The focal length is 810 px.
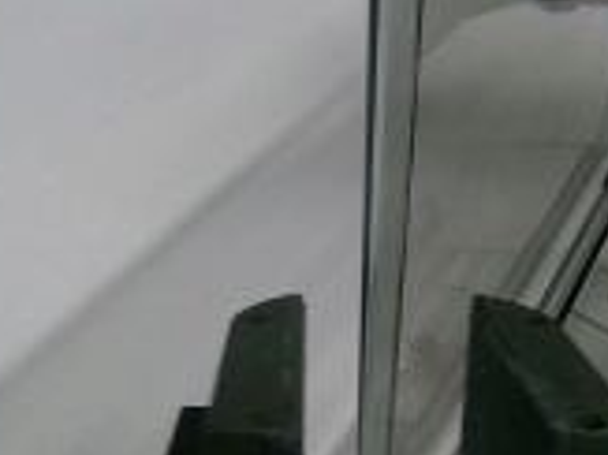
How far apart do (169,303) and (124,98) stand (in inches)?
4.06

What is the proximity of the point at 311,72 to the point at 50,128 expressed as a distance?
0.369ft

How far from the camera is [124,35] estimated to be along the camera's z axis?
0.34 meters

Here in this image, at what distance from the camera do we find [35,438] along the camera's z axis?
199 mm

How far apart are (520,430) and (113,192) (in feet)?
0.69

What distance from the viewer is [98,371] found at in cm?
21.7

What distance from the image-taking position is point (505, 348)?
3.58 inches

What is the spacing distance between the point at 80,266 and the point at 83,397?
48 mm

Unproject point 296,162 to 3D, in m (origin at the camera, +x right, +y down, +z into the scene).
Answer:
(-0.003, -0.023, 0.301)

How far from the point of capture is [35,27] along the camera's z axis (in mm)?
334

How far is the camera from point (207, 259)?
256 mm

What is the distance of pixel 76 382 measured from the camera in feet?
0.70

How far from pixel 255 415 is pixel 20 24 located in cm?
29.4

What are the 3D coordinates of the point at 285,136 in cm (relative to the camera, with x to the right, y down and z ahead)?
(-0.7, -3.4, 31.1)

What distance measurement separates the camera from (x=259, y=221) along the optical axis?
10.77 inches

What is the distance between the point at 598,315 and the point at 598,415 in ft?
0.67

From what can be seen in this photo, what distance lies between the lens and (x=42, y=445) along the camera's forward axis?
0.20 meters

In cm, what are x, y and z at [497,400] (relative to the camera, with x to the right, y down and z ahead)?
(2.2, 2.0, 9.0)
